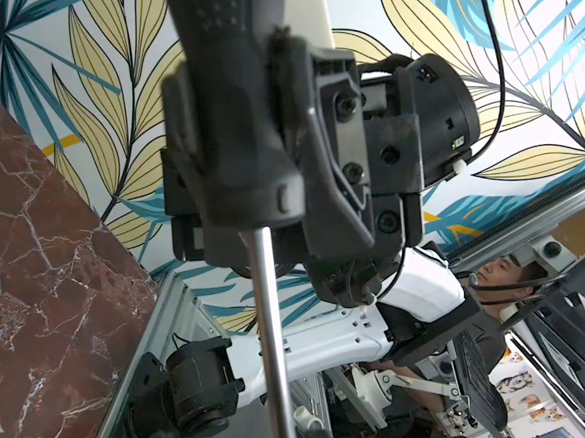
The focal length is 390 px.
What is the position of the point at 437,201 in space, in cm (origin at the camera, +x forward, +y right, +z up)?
(71.7, 24.5, 2.7)

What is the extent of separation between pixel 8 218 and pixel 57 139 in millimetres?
235

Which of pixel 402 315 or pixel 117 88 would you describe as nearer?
pixel 402 315

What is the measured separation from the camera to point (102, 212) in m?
0.68

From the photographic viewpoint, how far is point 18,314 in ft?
1.26

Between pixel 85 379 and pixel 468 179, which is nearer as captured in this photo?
pixel 85 379

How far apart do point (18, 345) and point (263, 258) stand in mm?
417

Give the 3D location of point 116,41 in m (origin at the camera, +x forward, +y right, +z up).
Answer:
(0.582, -0.280, 0.262)

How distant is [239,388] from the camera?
40.4cm

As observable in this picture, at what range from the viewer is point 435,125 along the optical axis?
218 mm

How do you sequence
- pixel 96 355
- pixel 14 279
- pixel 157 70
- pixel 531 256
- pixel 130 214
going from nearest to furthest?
1. pixel 14 279
2. pixel 96 355
3. pixel 157 70
4. pixel 130 214
5. pixel 531 256

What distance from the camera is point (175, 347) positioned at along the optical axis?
0.61 metres

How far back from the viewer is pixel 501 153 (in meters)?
0.69

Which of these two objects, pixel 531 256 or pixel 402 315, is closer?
pixel 402 315

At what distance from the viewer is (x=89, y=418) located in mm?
398

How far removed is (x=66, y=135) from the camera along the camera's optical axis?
24.66 inches

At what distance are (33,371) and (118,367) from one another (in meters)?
0.12

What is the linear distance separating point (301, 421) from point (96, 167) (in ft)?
2.09

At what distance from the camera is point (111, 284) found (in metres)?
0.55

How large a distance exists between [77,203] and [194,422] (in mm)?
378

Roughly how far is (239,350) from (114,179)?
0.41 metres

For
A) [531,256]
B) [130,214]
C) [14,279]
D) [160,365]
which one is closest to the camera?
[14,279]

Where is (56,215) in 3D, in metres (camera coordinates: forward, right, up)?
(0.520, -0.345, 0.005)
